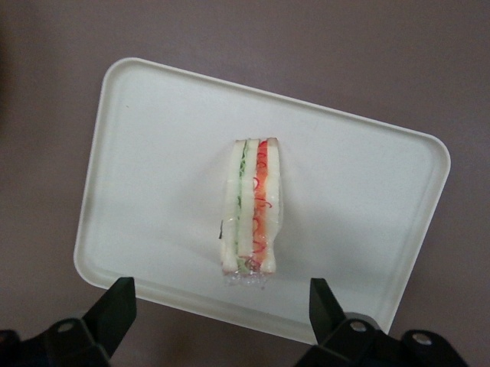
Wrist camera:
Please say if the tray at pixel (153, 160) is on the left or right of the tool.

left

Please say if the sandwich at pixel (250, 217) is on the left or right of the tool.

right

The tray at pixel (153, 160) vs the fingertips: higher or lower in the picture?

higher

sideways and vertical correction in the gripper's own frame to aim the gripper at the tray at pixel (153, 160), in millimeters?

left 91 mm, up 53 mm

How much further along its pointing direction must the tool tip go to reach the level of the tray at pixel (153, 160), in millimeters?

178 mm

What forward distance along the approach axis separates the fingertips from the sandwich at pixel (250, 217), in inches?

4.1 in

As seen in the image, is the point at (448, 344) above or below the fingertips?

below

